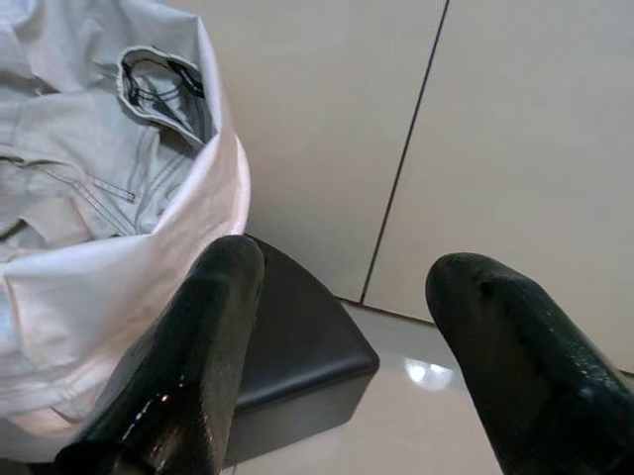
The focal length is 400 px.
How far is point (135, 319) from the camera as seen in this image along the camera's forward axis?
0.860 feet

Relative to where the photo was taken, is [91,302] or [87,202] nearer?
[91,302]

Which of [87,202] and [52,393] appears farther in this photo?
[87,202]

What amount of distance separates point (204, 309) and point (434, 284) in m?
0.058

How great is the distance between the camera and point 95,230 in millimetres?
338

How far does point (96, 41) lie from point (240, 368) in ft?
1.474

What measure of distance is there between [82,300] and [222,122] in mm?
149

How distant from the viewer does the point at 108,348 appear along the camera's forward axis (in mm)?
264

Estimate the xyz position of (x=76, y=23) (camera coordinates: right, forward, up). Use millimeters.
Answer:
(-236, 398, 209)

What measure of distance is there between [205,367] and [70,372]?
255 millimetres

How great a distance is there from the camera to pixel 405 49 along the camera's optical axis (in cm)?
42.2

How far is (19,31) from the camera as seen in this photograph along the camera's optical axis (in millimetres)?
379

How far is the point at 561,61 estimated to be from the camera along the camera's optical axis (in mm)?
395

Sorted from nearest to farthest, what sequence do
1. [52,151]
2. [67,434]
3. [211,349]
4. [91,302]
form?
[211,349], [91,302], [67,434], [52,151]

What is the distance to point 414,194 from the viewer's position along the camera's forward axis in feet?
1.825

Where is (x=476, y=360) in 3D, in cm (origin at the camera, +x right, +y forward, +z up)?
(3.3, 8.1, -2.6)

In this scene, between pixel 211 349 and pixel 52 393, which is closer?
pixel 211 349

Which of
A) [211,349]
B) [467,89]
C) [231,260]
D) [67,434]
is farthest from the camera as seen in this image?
[467,89]

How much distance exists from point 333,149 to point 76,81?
304 millimetres

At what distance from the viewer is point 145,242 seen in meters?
0.224

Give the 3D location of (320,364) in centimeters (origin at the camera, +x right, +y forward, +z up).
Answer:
(0.5, 49.0, -15.9)

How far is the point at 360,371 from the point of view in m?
0.501

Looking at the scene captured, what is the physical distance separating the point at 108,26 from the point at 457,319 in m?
0.452
